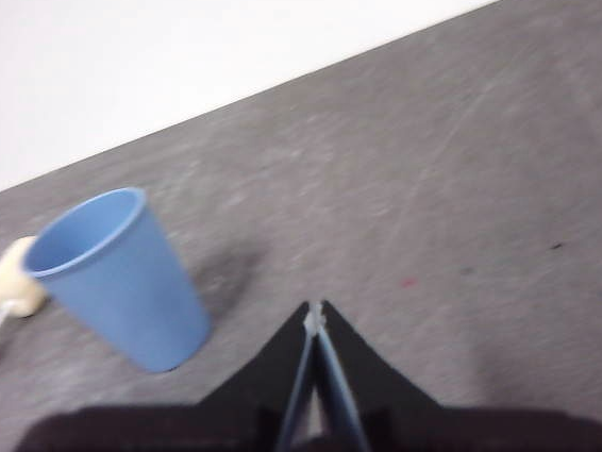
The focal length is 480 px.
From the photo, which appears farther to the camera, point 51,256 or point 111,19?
point 111,19

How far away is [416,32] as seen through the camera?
674 mm

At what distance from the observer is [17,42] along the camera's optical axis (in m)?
0.752

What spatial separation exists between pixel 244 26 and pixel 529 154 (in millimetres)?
511

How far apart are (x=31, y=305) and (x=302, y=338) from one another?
444 mm

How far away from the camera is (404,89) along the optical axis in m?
0.533

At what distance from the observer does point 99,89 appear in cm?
79.0

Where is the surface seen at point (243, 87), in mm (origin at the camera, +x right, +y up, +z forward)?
(-93, 223, 774)

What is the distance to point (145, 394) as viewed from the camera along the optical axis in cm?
31.6

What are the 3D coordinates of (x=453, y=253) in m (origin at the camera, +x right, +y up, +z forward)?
(0.097, -0.018, 0.303)

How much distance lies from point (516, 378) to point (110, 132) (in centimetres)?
78.0

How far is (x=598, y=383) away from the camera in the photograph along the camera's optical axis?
0.207m

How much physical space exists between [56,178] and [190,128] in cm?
25.7

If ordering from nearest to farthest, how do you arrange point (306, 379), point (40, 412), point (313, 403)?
point (306, 379) < point (313, 403) < point (40, 412)

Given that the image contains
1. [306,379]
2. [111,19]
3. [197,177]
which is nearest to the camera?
[306,379]

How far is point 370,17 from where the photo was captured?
2.281 feet

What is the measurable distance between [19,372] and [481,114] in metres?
0.444

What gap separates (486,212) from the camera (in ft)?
1.047

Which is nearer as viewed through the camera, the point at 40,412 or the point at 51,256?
the point at 51,256

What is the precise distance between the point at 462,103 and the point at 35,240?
373mm

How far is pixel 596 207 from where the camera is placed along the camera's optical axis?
28.4 cm

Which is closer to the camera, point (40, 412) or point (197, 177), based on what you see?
point (40, 412)

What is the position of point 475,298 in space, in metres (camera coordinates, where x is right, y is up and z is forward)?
(0.099, -0.041, 0.268)
